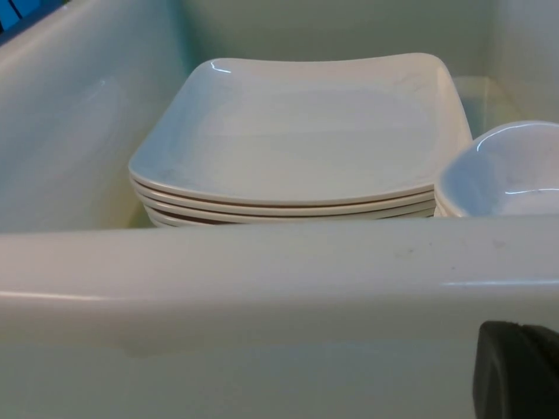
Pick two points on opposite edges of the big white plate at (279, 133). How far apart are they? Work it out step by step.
Physical span ≈ 23.0 cm
Opposite edges: (149, 135), (468, 127)
Apparent span = √((468 − 149)² + (135 − 127)²) = 319 px
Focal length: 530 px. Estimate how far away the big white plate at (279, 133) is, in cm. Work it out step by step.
Depth = focal length × physical span ÷ apparent span = 530 × 23.0 ÷ 319 = 38.2 cm
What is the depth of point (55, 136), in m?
0.311
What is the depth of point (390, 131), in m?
0.402
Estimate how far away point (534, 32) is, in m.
0.440
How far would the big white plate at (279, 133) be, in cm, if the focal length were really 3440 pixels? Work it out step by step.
Depth = focal length × physical span ÷ apparent span = 3440 × 23.0 ÷ 319 = 248.0 cm
